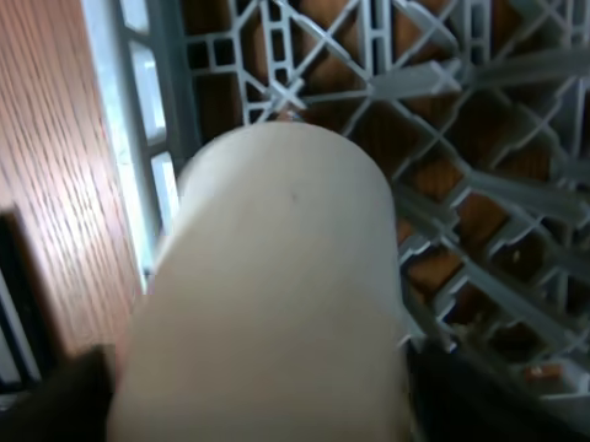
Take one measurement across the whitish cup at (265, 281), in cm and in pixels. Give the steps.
Real size: about 5.4 cm
Edges: (150, 281), (398, 281)
Size in the image = 398 - 150 = 248 px
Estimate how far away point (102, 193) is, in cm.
23.2
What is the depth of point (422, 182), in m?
0.22
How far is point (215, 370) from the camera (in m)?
0.07
